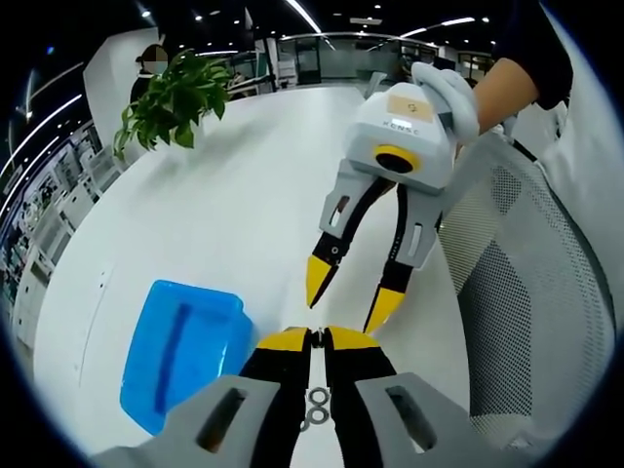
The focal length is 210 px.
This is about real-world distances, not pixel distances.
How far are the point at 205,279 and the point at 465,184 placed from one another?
0.39m

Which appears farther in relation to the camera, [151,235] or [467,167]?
[151,235]

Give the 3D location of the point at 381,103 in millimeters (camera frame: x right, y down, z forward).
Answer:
(35, -70, 91)

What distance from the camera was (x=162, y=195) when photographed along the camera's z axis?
15.88 inches

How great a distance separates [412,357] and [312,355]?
0.320 ft

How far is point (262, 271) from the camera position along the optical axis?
241mm

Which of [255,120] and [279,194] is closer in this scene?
[279,194]

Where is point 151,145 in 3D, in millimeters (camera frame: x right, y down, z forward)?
(-513, -277, 444)

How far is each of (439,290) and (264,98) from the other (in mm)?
1463

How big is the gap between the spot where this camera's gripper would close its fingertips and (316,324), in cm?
8.3

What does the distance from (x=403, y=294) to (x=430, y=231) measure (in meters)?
0.05

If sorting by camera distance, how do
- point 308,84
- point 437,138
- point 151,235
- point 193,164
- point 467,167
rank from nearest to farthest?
1. point 437,138
2. point 467,167
3. point 151,235
4. point 193,164
5. point 308,84

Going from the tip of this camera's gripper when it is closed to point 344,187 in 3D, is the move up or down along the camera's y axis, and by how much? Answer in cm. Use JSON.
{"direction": "up", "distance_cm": 9.6}

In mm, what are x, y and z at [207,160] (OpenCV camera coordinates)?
(-308, -210, 497)

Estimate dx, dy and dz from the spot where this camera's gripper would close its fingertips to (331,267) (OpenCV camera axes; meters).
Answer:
(0.009, -0.032, 0.049)

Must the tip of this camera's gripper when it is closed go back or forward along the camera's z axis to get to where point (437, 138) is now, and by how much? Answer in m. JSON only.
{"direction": "back", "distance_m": 0.034}

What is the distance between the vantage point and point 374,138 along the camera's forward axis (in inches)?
3.78

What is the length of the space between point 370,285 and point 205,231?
0.26 metres

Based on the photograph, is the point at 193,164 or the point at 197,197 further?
the point at 193,164

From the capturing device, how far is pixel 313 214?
11.90 inches

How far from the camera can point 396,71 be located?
146.29 inches

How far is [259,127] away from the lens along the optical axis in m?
0.64

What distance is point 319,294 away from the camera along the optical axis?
0.17 meters

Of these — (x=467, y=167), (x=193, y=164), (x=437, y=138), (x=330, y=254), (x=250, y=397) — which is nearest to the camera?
(x=250, y=397)

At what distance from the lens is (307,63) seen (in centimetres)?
408.1

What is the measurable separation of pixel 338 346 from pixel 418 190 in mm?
120

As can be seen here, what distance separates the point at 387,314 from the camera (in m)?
0.15
